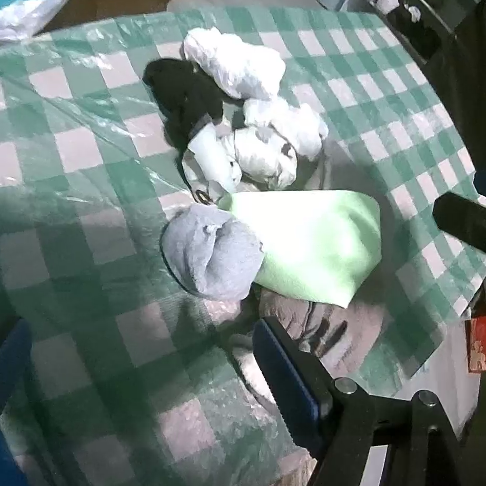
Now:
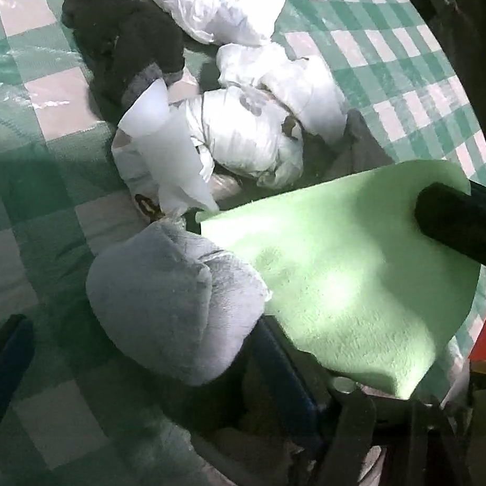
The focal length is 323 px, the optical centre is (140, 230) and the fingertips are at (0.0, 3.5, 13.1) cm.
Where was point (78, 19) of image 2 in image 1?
[157, 82]
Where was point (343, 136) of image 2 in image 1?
[319, 155]
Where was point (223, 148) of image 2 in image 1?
[246, 163]
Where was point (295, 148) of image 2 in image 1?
[290, 162]
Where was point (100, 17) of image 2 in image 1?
[173, 83]
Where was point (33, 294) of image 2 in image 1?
[133, 247]
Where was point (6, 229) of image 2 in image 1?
[116, 207]
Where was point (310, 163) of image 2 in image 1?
[300, 172]
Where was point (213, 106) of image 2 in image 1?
[240, 138]
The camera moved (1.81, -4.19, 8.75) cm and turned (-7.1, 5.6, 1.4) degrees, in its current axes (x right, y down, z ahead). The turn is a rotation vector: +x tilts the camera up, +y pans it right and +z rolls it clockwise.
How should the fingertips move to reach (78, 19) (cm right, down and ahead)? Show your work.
Match in image 1: (157, 82)
Lens distortion: too large to triangulate
Depth by eye ~ 13.2 cm
Right of the camera ~ -3.0 cm
Down from the camera ~ -10.4 cm
From the fingertips = (right, down, depth) - fingertips = (-3.0, -10.4, 13.2) - (0.0, 3.5, 13.1) = (-3.0, -13.9, 0.1) cm
Between the fingers? no
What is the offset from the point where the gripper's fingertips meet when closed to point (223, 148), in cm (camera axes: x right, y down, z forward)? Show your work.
Match in image 1: (246, 163)
Lens distortion: too large to triangulate
Depth by eye ~ 12.1 cm
Right of the camera ~ 3.3 cm
Down from the camera ~ -3.2 cm
From the fingertips = (right, down, depth) - fingertips = (3.3, -3.2, 12.1) - (0.0, 3.5, 13.1) = (3.3, -6.7, -1.0) cm
Between the fingers? no
